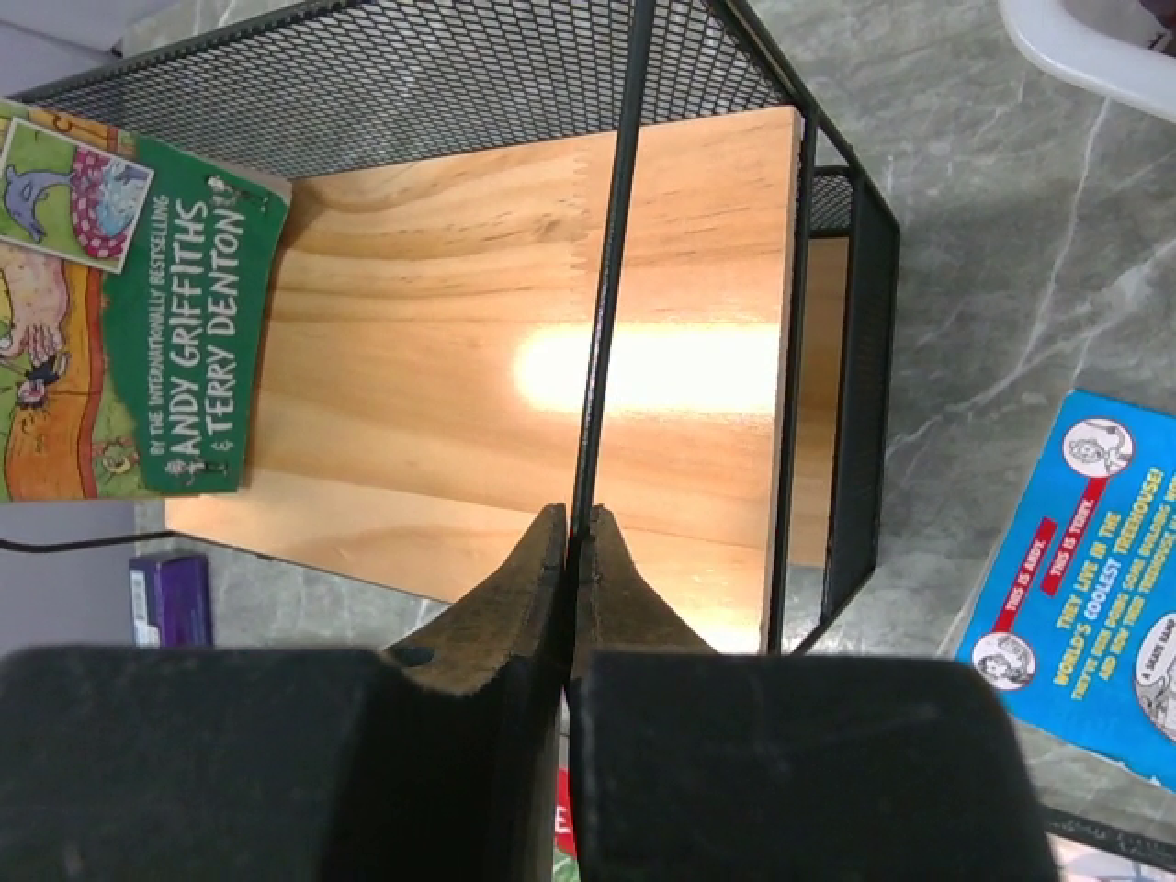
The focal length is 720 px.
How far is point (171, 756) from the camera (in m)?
0.031
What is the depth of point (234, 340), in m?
0.289
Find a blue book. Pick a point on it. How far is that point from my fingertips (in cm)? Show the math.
Where the fingertips would meet: at (576, 526), depth: about 14.9 cm
Blue book: at (1072, 623), depth: about 27.8 cm
Forward = object depth - fingertip depth = 27.8 - 14.9 = 12.9 cm
Right of the fingertips: about 18.8 cm
Down from the fingertips: about 5.4 cm
Distance = sqrt(forward^2 + right^2 + down^2) = sqrt(12.9^2 + 18.8^2 + 5.4^2) = 23.4 cm
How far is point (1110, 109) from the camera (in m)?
0.285
